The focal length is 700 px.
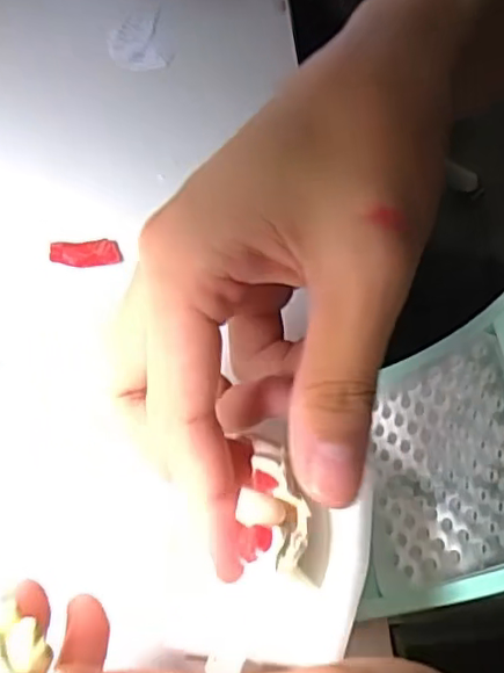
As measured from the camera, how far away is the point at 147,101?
1.168ft

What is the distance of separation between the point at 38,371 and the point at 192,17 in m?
0.219

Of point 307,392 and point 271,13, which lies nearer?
point 307,392

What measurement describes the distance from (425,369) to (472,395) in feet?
0.066

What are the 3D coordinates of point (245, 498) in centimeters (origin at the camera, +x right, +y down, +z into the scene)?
(-0.2, 4.1, 18.4)

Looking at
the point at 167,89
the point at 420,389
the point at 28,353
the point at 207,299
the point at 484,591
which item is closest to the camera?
the point at 207,299

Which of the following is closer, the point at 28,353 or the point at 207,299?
the point at 207,299

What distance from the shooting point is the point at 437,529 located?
0.208 meters

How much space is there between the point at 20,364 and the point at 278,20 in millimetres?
238

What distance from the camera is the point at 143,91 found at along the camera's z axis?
35.5 cm

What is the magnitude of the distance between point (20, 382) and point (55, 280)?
44mm

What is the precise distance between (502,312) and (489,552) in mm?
66

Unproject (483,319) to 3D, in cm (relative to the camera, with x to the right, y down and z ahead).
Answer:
(7.0, -0.5, 20.8)

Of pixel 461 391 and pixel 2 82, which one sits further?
pixel 2 82

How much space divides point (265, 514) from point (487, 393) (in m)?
0.074

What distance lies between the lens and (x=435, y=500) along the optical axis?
0.693 feet

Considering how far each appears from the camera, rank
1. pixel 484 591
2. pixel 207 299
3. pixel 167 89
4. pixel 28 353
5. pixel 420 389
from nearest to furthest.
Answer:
pixel 207 299
pixel 484 591
pixel 420 389
pixel 28 353
pixel 167 89

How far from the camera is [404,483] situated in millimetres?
223

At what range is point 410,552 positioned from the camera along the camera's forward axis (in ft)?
0.703

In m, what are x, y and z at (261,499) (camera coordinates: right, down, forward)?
(0.003, 0.042, 0.184)

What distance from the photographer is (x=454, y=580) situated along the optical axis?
20.0cm

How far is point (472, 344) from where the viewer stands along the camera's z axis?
21.3cm

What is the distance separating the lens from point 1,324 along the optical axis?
28.0 centimetres
